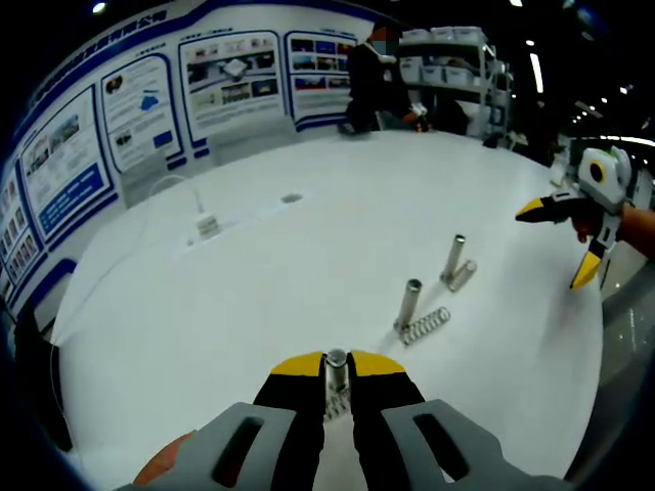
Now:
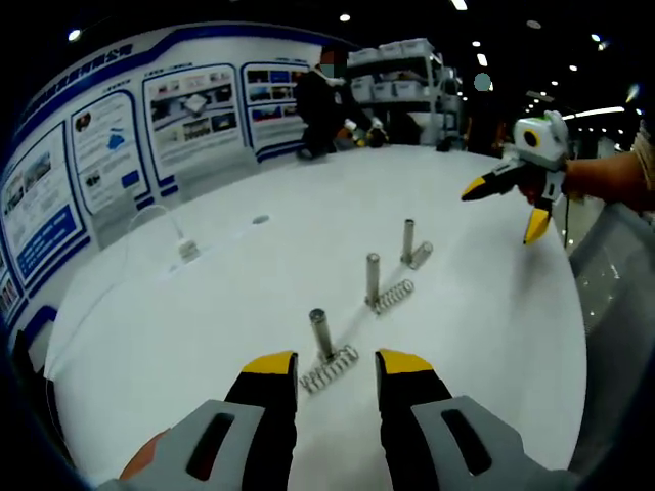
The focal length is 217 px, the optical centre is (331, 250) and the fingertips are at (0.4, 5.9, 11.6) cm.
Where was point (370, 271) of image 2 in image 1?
[409, 298]
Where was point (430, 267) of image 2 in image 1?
[470, 292]
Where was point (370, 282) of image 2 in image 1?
[405, 308]
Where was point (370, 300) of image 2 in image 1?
[400, 324]
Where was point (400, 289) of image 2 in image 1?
[435, 319]
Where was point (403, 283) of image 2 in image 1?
[439, 312]
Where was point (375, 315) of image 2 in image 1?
[402, 345]
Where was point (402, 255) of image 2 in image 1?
[443, 273]
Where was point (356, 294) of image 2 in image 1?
[386, 313]
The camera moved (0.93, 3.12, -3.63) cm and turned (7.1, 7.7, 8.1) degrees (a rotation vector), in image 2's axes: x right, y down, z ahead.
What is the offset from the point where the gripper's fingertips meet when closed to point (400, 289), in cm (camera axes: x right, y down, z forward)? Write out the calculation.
Same point in image 1: (435, 319)
Lens distortion: large, but it mostly cancels out here
With the camera's turn undone = (435, 319) rotated by (-7.1, -7.7, -8.1) degrees = (415, 332)
Parallax in y = 332 − 289 = 43 px
Pixels from centre = 332 − 250 = 82 px
Depth = (focal length × move down − pixels from centre × move ahead) / parallax = (217 × 3.12 − 82 × (-3.63)) / 43 = (677.04 − (-297.66)) / 43 = 974.7 / 43 = 22.7 cm
Right of the camera ≈ 7.5 cm
Down from the camera ≈ 4.3 cm
From the fingertips = (right, down, depth) − fingertips = (7.5, 4.3, 22.7) − (0.4, 5.9, 11.6) = (7.1, -1.6, 11.1) cm
Between the fingers? no
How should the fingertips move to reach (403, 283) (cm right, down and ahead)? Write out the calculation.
Same point in image 1: (439, 312)
Lens distortion: large, but it mostly cancels out here
With the camera's turn undone = (439, 312) rotated by (-7.1, -7.7, -8.1) degrees = (417, 324)
Parallax in y = 324 − 283 = 41 px
Pixels from centre = 324 − 250 = 74 px
Depth = (focal length × move down − pixels from centre × move ahead) / parallax = (217 × 3.12 − 74 × (-3.63)) / 41 = (677.04 − (-268.62)) / 41 = 945.66 / 41 = 23.1 cm
Right of the camera ≈ 8.0 cm
Down from the camera ≈ 3.7 cm
From the fingertips = (right, down, depth) − fingertips = (8.0, 3.7, 23.1) − (0.4, 5.9, 11.6) = (7.6, -2.2, 11.5) cm
Between the fingers? no
